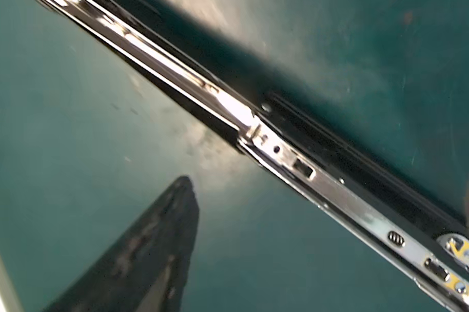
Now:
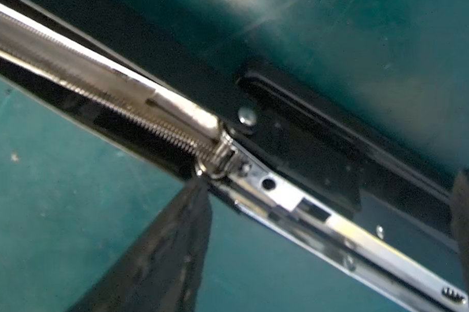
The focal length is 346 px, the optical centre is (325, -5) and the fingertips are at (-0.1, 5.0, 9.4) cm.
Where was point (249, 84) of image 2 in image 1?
[269, 98]
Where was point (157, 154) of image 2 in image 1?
[219, 126]
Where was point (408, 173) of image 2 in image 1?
[361, 158]
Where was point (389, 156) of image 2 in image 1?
[351, 147]
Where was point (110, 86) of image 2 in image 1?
[199, 88]
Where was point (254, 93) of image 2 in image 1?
[272, 103]
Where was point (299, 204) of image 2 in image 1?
[295, 163]
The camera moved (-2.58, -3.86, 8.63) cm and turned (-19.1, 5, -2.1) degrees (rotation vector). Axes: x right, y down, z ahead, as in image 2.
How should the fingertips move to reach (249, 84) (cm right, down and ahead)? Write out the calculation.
Same point in image 1: (269, 98)
Lens distortion: small
Corrected for the turn = (269, 98) rotated by (19.1, -5, 2.1) degrees = (239, -22)
Parallax in y = -22 − 84 = -106 px
Pixels from centre = -22 − (-5) = -17 px
Depth = (focal length × move down − pixels from centre × move ahead) / parallax = (346 × (-3.86) − (-17) × 8.63) / (-106) = (-1335.56 − (-146.71)) / (-106) = -1188.85 / (-106) = 11.2 cm
Right of the camera ≈ -2.5 cm
Down from the camera ≈ 2.7 cm
From the fingertips = (right, down, depth) − fingertips = (-2.5, 2.7, 11.2) − (-0.1, 5.0, 9.4) = (-2.4, -2.3, 1.8) cm
Is that point where the fingertips would close? no
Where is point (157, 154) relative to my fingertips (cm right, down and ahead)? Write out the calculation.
Same point in image 1: (219, 126)
Lens distortion: small
Corrected for the turn = (219, 126) rotated by (19.1, -5, 2.1) degrees = (190, 3)
Parallax in y = 3 − 154 = -151 px
Pixels from centre = 3 − (-5) = 8 px
Depth = (focal length × move down − pixels from centre × move ahead) / parallax = (346 × (-3.86) − 8 × 8.63) / (-151) = (-1335.56 − 69.04) / (-151) = -1404.6 / (-151) = 9.3 cm
Right of the camera ≈ -4.5 cm
Down from the camera ≈ 4.0 cm
From the fingertips = (right, down, depth) − fingertips = (-4.5, 4.0, 9.3) − (-0.1, 5.0, 9.4) = (-4.4, -1.0, -0.1) cm
Is that point where the fingertips would close? maybe
